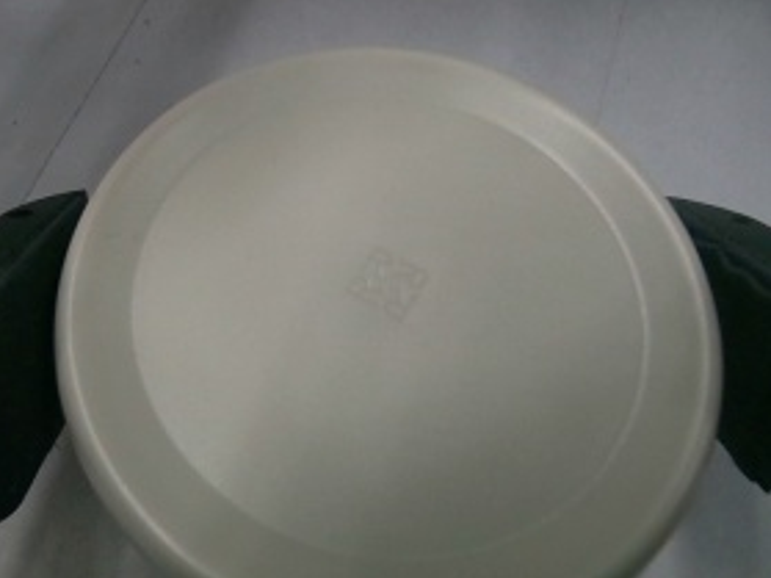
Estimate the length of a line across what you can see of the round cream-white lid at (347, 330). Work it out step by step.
Real size ≈ 7.8 cm
Edge pixels: (59, 330), (714, 330)
Apparent size = 714 - 59 = 655 px
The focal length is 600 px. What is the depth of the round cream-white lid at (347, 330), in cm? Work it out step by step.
Distance = focal length × real size / apparent size = 600 × 7.8 / 655 = 7.1 cm
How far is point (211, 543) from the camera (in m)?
0.061
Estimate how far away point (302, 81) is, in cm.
8.4
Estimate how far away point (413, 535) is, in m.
0.063
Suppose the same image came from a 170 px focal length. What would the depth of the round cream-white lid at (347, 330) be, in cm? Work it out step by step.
Distance = focal length × real size / apparent size = 170 × 7.8 / 655 = 2.0 cm
